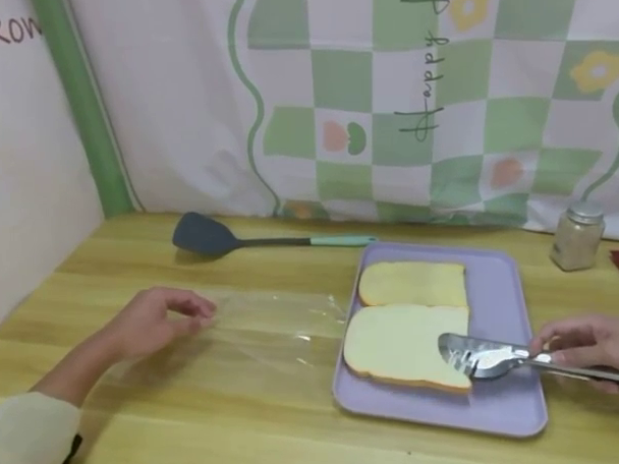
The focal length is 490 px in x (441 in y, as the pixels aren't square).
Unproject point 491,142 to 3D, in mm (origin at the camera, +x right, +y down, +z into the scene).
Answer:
(262, -144, 686)

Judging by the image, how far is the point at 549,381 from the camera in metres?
0.535

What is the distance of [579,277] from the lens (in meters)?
0.663

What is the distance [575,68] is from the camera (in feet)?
1.913

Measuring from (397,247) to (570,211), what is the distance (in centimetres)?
24.2

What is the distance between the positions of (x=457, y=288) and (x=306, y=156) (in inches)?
11.58

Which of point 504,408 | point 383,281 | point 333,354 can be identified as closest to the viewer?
point 504,408

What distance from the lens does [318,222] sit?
0.829 metres

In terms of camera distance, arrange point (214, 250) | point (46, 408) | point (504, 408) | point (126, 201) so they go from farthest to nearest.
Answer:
point (126, 201) → point (214, 250) → point (504, 408) → point (46, 408)

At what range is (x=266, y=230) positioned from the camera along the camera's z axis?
0.814 m

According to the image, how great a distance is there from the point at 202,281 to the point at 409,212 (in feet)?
1.120

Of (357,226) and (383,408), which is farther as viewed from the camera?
(357,226)

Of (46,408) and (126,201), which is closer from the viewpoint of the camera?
(46,408)

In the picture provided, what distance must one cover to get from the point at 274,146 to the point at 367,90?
18.1 cm

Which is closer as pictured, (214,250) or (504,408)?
(504,408)

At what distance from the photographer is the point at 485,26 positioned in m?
0.581

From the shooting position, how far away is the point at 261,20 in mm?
601

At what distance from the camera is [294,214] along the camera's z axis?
846 millimetres

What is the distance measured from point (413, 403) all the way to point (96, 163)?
638 mm

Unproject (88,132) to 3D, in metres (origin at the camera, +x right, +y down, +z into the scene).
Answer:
(-0.353, -0.178, 0.774)

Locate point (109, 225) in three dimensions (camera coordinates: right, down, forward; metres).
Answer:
(-0.353, -0.013, 0.866)

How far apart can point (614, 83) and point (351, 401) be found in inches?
20.72

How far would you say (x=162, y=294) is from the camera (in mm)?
562
